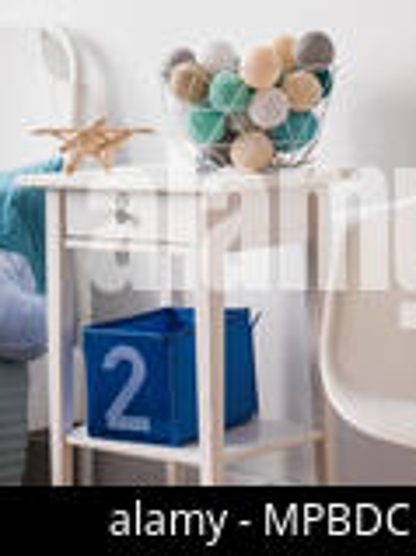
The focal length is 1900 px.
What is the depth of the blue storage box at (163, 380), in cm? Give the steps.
Endpoints: (85, 376), (256, 376)
Physical span ≈ 24.1 cm
Span in the image = 256 - 85 = 171 px
Depth = focal length · physical span / span in the image = 1900 · 24.1 / 171 = 267.8 cm
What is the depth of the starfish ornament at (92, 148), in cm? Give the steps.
Endpoints: (30, 129), (154, 131)
Physical span ≈ 18.1 cm
Span in the image = √((154 - 30)² + (131 - 129)²) = 124 px
Depth = focal length · physical span / span in the image = 1900 · 18.1 / 124 = 277.3 cm
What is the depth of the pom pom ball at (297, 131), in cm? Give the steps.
Endpoints: (267, 132), (318, 131)
Physical span ≈ 7.2 cm
Span in the image = √((318 - 267)² + (132 - 131)²) = 51 px
Depth = focal length · physical span / span in the image = 1900 · 7.2 / 51 = 268.2 cm
